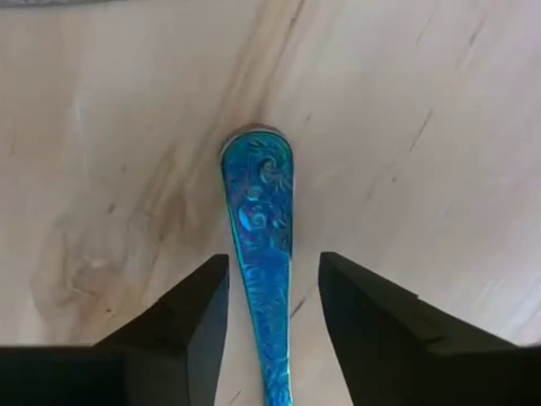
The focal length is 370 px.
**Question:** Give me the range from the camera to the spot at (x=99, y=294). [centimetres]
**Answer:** 11.4 cm

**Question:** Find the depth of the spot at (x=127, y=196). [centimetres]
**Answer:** 10.1 cm

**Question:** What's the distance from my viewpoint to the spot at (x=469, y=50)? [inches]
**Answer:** 4.0 in

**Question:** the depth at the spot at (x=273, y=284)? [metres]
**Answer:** 0.110 m

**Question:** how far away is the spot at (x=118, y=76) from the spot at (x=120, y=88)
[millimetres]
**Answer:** 3 mm

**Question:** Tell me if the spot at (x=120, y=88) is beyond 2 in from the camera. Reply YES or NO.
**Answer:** YES

